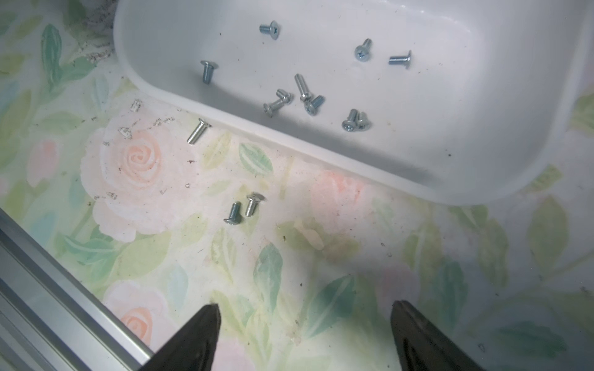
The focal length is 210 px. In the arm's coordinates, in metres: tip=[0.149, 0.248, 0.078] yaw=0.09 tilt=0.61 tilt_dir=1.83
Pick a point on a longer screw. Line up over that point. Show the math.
Longer screw: pixel (199, 130)
Going straight down, the gripper lands at: (310, 273)
Offset right in the image ≈ -0.098 m
Offset up in the image ≈ 0.111 m
Image right, in the arm's axes = (cos(yaw), sin(yaw)) = (cos(0.09), sin(0.09)) = (0.996, 0.090)
Image up, in the arm's axes = (-sin(yaw), cos(yaw)) = (-0.090, 0.996)
Move = offset right · image right + offset up · image up = -0.098 · (0.996, 0.090) + 0.111 · (-0.090, 0.996) = (-0.108, 0.102) m
Goal = tip + move = (0.149, 0.248) + (-0.108, 0.102) = (0.041, 0.350) m
Length of the move = √((-0.108)² + 0.102²) = 0.149 m
Lined up already (within 0.02 m)? 0.149 ≥ 0.02, so no
